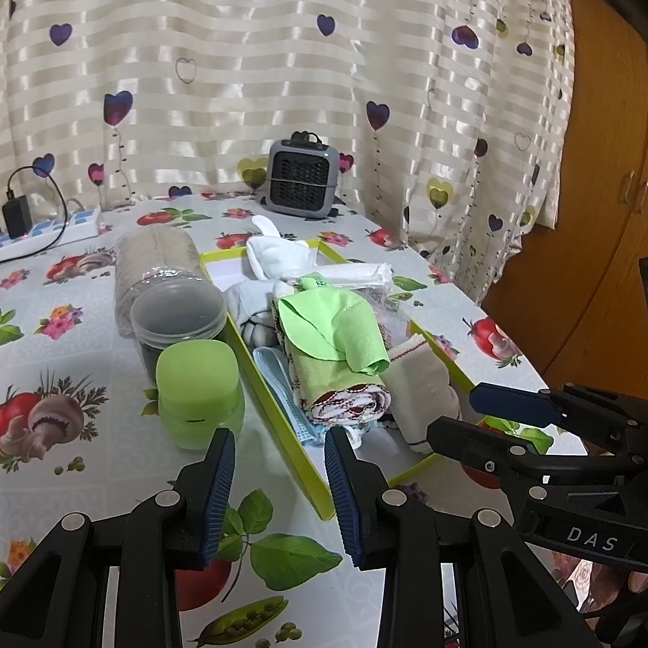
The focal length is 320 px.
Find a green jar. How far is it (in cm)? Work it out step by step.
Location: (198, 374)
Edge pixels: (159, 398), (242, 391)
Apparent span = √((242 − 159)² + (398 − 391)²) = 83 px
Actual span ≈ 4.6 cm
Distance from the camera = focal length × actual span / apparent span = 320 × 4.6 / 83 = 17.7 cm
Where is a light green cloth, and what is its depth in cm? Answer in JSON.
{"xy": [328, 322], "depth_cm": 20.1}
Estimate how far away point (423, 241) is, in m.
0.734
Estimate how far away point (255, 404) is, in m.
0.234
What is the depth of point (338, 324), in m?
0.196
